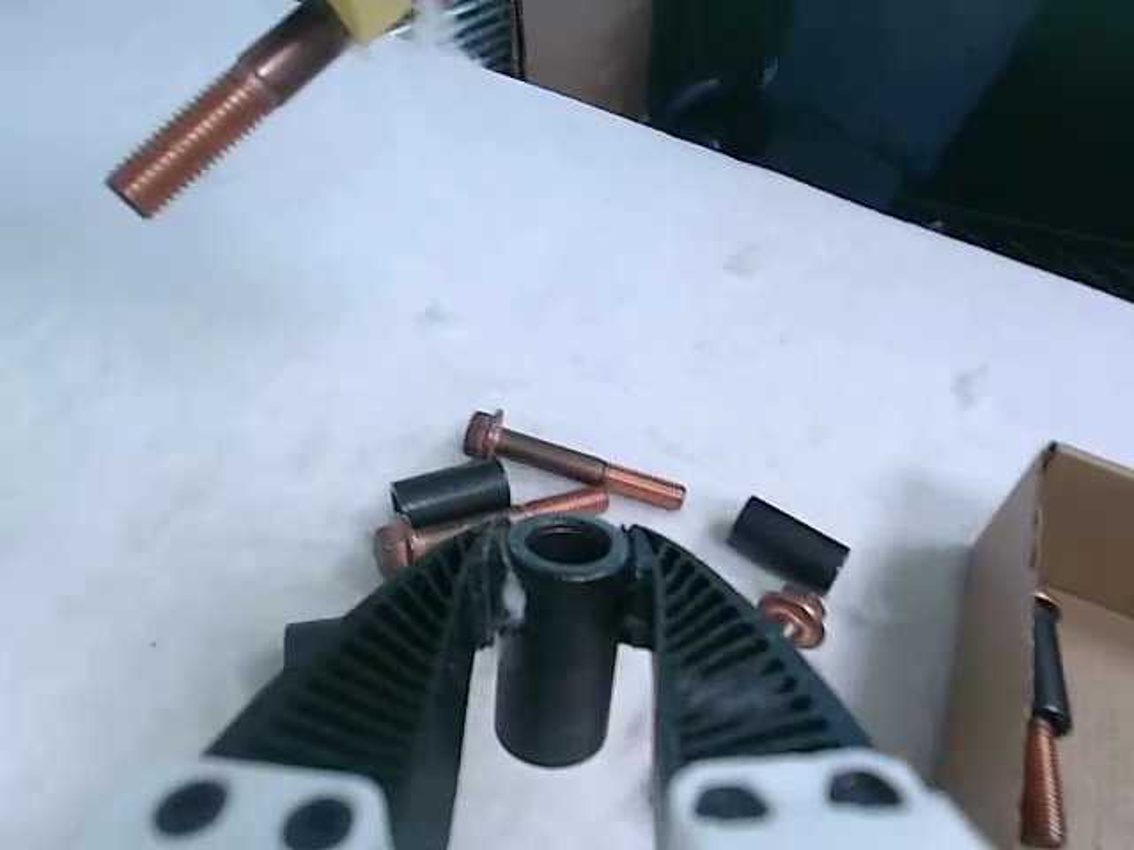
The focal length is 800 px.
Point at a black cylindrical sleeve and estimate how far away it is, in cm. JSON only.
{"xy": [562, 647], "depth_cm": 12.2}
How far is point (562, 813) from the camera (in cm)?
20.0
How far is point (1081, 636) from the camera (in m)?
0.255
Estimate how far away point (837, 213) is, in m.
0.443
